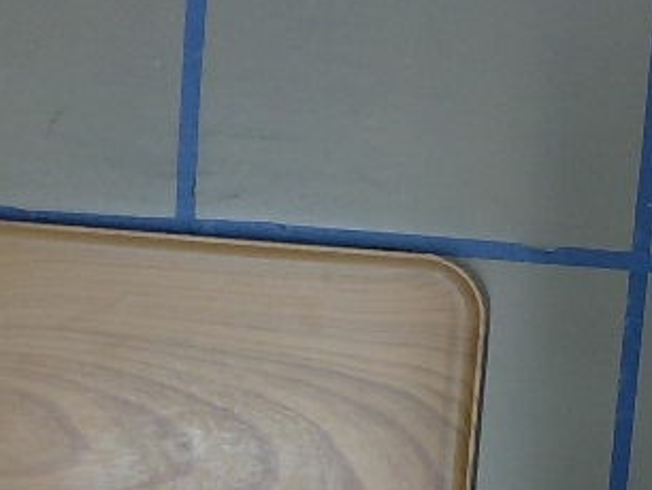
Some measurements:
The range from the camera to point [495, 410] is 52.2 cm.
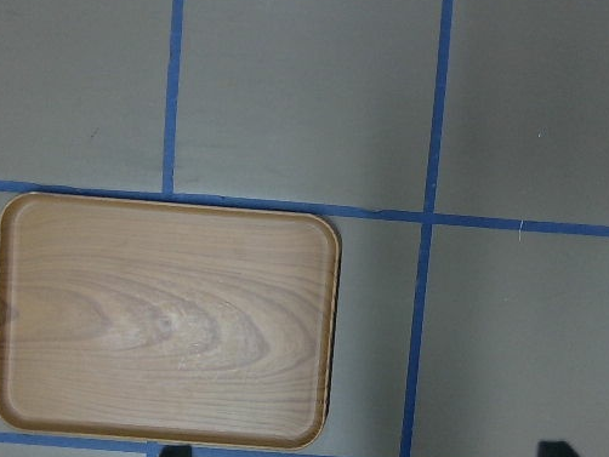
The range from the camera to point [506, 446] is 53.3 cm.
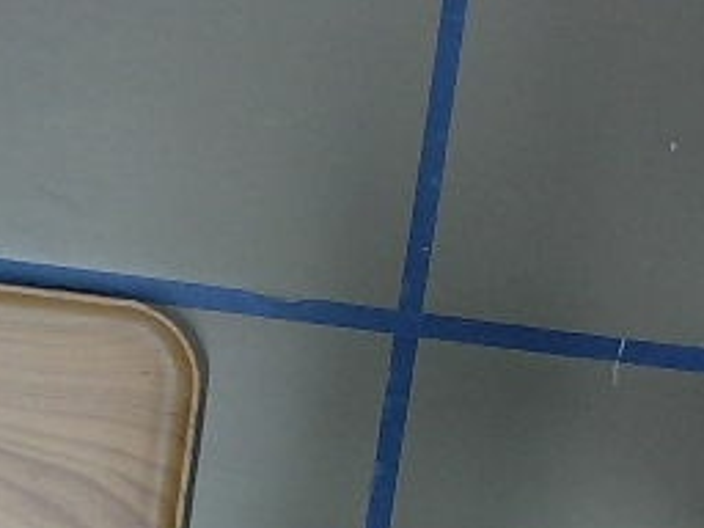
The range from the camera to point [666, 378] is 54.2 cm.
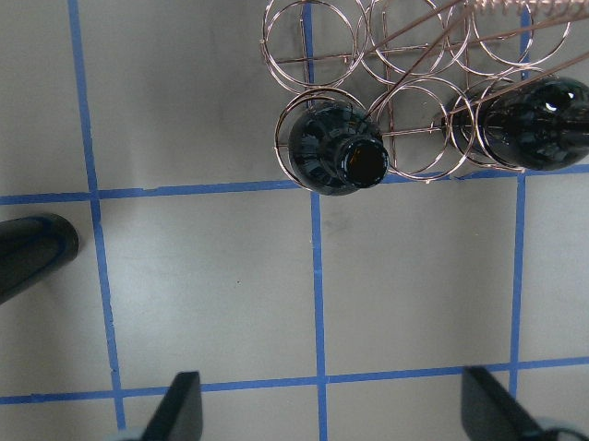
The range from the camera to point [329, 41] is 45.3 cm.
